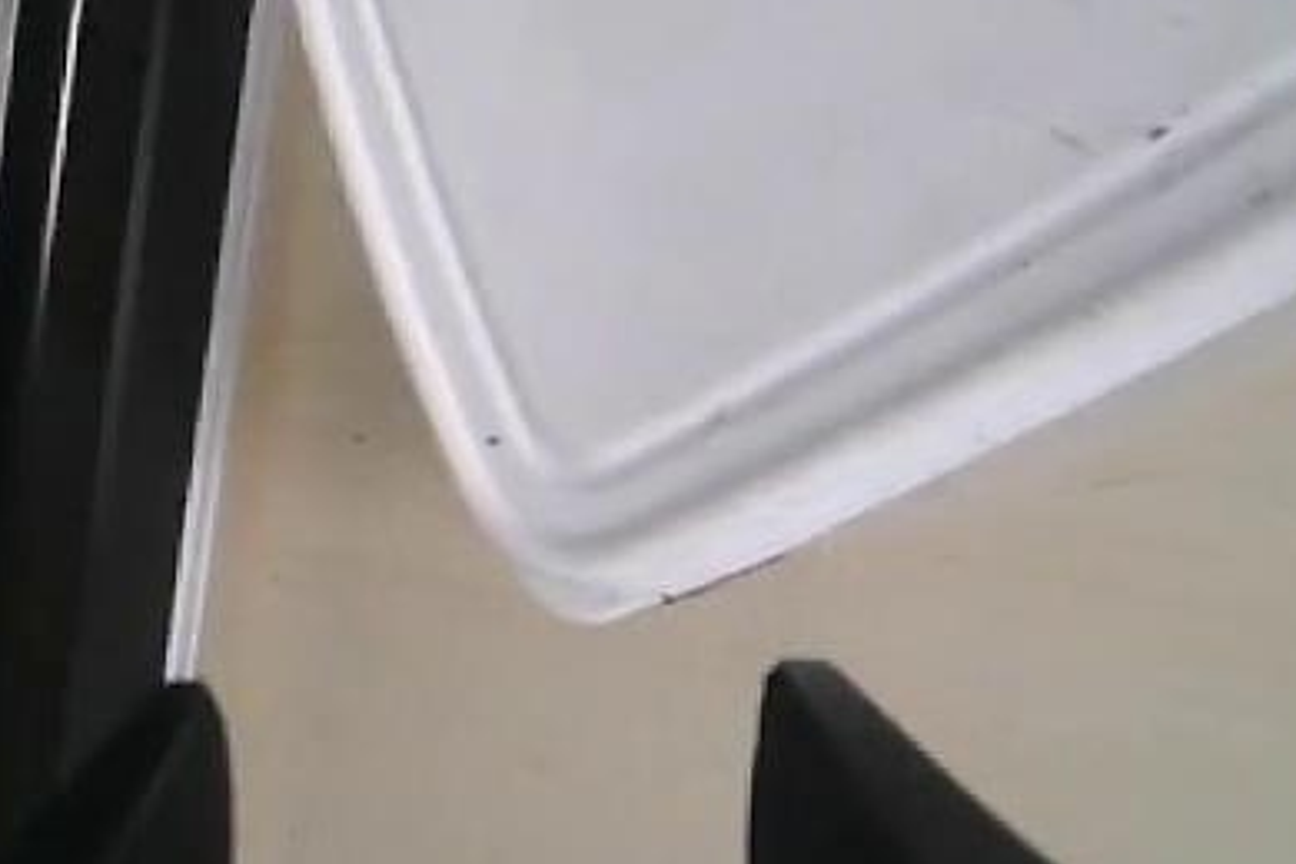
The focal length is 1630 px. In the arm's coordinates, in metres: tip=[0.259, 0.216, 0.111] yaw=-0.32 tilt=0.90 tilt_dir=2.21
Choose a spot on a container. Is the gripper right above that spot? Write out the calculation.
Container: at (895, 58)
Going straight down, the gripper lands at: (1190, 705)
Offset right in the picture: about -0.005 m
Offset up in the picture: about 0.072 m
Picture right, in the arm's axes = (cos(yaw), sin(yaw)) = (cos(-0.32), sin(-0.32)) = (0.949, -0.315)
Picture up, in the arm's axes = (-sin(yaw), cos(yaw)) = (0.315, 0.949)
Move = offset right * picture right + offset up * picture up = -0.005 * (0.949, -0.315) + 0.072 * (0.315, 0.949) = (0.018, 0.070) m
New position = tip + move = (0.259, 0.216) + (0.018, 0.070) = (0.277, 0.286) m
Distance to move = sqrt(0.018^2 + 0.070^2) = 0.072 m
Lined up (within 0.02 m)? 0.072 >= 0.02, so no
